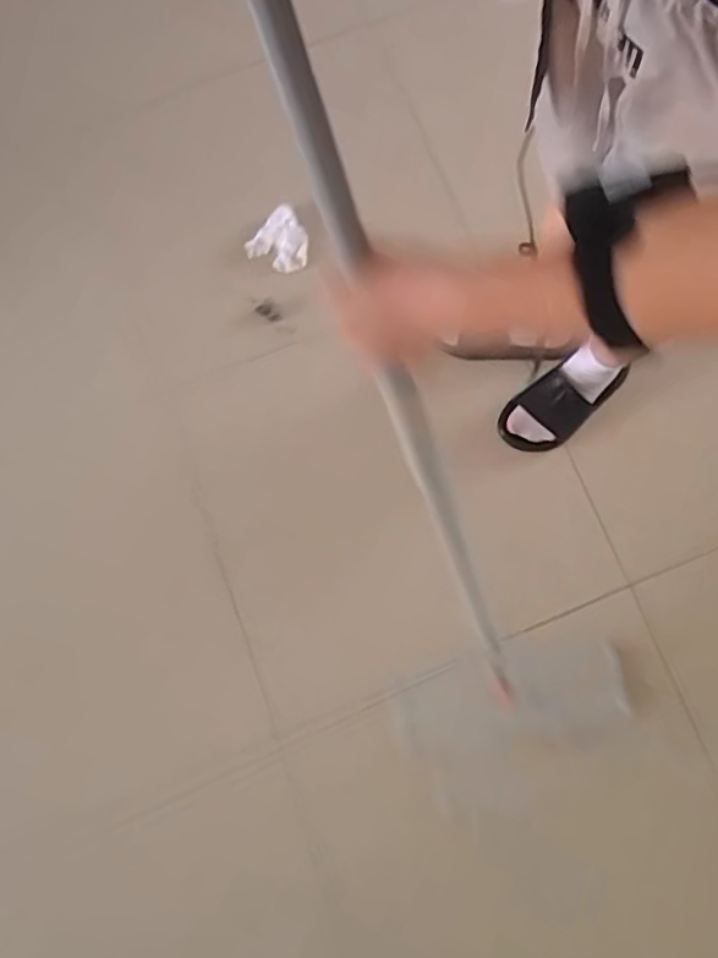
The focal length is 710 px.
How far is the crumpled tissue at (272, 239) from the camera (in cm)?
126.5
